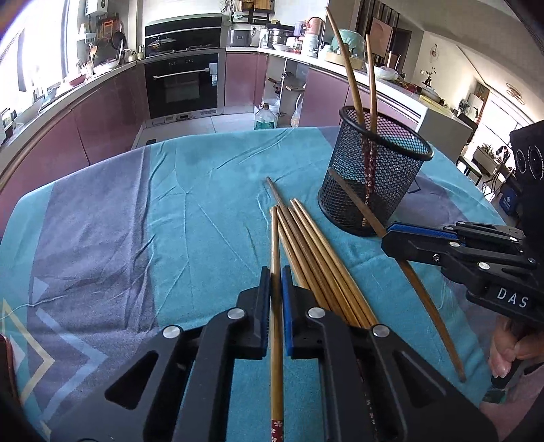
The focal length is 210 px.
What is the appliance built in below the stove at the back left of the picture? An oven
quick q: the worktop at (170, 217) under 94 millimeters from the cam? no
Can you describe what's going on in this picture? Black grippers reach over a blue and grey cloth-covered table with thin wooden sticks on it and a black mesh holder, with a kitchen in the background.
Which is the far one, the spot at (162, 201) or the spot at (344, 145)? the spot at (162, 201)
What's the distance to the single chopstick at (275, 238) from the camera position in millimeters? 149 millimeters
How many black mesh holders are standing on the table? One
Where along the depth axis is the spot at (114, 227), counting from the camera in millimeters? 143 millimeters
